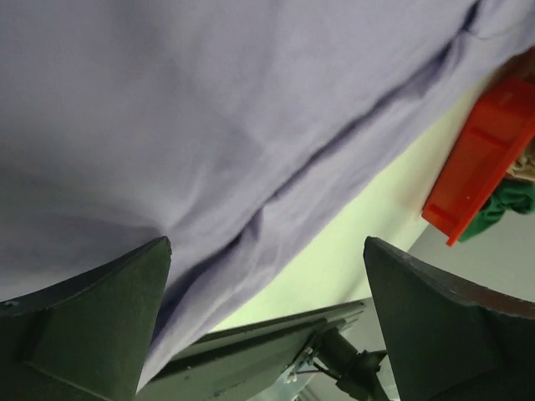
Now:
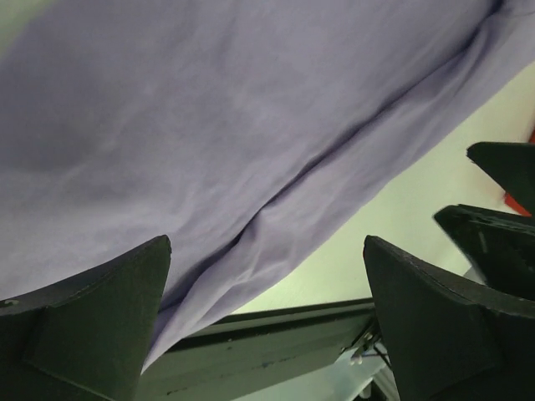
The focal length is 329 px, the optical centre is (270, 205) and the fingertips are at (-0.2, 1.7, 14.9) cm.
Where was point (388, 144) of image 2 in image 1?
[375, 143]
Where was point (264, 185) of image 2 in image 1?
[273, 173]
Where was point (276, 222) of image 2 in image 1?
[271, 220]
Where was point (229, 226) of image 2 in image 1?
[233, 223]
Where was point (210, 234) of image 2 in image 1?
[211, 231]
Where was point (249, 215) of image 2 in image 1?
[252, 211]
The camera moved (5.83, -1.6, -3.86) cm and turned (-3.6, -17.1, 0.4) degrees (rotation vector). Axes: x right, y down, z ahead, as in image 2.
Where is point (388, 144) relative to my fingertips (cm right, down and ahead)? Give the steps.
Match in image 1: (375, 143)
Lens distortion: small
Without the rotation = (375, 143) rotated by (3.6, 17.1, -0.4) degrees = (501, 108)
Parallax in x = 501 - 388 = 113 px
Pixels from centre = 501 - 270 = 231 px
Depth = (focal length * move right - pixels from centre * move ahead) / parallax = (329 * 5.83 - 231 * (-3.86)) / 113 = (1918.07 - (-891.66)) / 113 = 2809.73 / 113 = 24.9 cm
Right of the camera = (x - centre x) * depth / focal length = (388 - 270) * 24.9 / 329 = 8.9 cm
Down from the camera = (y - centre y) * depth / focal length = (144 - 205) * 24.9 / 329 = -4.6 cm
Offset = (right, down, depth) - fingertips = (8.9, -4.6, 24.9) - (-0.2, 1.7, 14.9) = (9.1, -6.3, 10.0) cm
Would closing now pinch that exact spot? no
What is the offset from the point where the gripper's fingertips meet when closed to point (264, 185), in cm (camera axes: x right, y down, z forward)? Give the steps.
Match in image 1: (273, 173)
Lens distortion: small
Without the rotation = (273, 173) rotated by (3.6, 17.1, -0.4) degrees = (375, 149)
Parallax in x = 375 - 264 = 111 px
Pixels from centre = 375 - 270 = 105 px
Depth = (focal length * move right - pixels from centre * move ahead) / parallax = (329 * 5.83 - 105 * (-3.86)) / 111 = (1918.07 - (-405.3)) / 111 = 2323.37 / 111 = 20.9 cm
Right of the camera = (x - centre x) * depth / focal length = (264 - 270) * 20.9 / 329 = -0.4 cm
Down from the camera = (y - centre y) * depth / focal length = (185 - 205) * 20.9 / 329 = -1.3 cm
Offset = (right, down, depth) - fingertips = (-0.4, -1.3, 20.9) - (-0.2, 1.7, 14.9) = (-0.2, -3.0, 6.0) cm
Would closing now pinch that exact spot? no
